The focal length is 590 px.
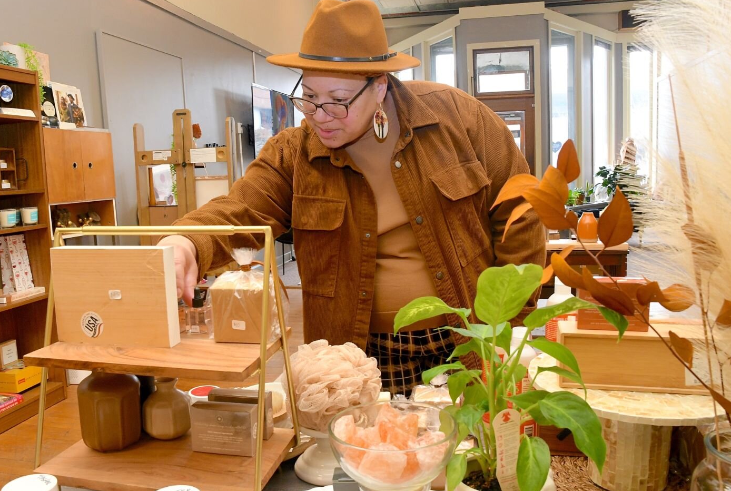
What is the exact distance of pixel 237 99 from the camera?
7.22 meters

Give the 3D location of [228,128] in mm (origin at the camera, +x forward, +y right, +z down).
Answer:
(5145, -1213, -1031)

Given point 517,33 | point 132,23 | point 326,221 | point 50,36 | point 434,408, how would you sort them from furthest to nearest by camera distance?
1. point 517,33
2. point 132,23
3. point 50,36
4. point 326,221
5. point 434,408

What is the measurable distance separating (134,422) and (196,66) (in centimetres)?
561

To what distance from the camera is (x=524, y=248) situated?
181 cm

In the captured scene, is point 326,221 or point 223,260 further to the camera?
point 326,221

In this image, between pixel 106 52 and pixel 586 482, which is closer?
pixel 586 482

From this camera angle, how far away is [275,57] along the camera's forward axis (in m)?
1.64

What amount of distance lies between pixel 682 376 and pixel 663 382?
0.03 m

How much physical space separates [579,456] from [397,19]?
10814 mm

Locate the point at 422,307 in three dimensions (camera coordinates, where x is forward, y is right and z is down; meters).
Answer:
(0.67, 0.06, 0.07)

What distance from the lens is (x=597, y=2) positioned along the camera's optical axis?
34.1 ft

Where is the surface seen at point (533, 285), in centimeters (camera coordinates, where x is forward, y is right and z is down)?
(58, 16, 4)

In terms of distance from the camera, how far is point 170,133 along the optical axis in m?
5.58

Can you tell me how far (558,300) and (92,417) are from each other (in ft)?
3.43

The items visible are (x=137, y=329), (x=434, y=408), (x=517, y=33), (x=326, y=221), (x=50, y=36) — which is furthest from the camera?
(x=517, y=33)

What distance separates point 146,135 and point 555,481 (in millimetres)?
4933

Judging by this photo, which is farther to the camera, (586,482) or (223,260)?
(223,260)

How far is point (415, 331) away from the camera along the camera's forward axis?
1.67 metres

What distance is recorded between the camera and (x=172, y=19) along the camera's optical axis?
5.57 metres

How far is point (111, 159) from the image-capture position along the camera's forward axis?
4.37 m

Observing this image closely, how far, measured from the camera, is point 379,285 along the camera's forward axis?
1.70m

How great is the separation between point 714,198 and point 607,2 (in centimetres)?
1145
